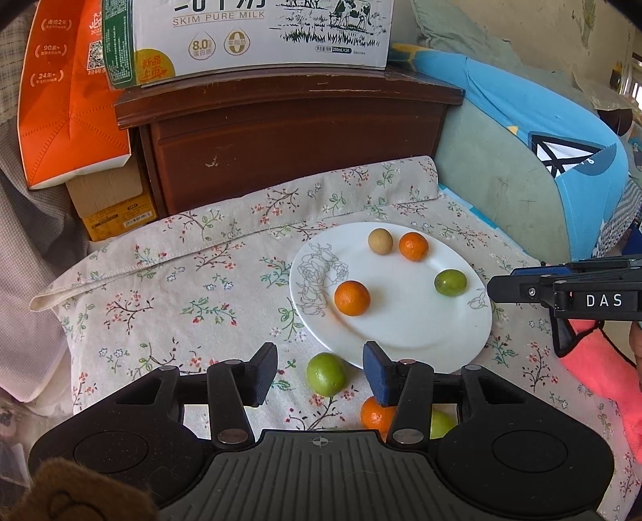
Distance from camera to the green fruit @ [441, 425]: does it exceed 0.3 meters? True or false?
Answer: False.
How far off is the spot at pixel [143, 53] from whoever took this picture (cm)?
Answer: 20.9
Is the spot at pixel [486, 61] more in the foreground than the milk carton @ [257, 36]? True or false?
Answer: False.
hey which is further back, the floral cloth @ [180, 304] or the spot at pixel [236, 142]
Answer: spot at pixel [236, 142]
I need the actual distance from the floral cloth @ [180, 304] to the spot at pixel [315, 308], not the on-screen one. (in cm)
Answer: 12.8
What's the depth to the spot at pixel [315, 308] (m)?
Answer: 0.254
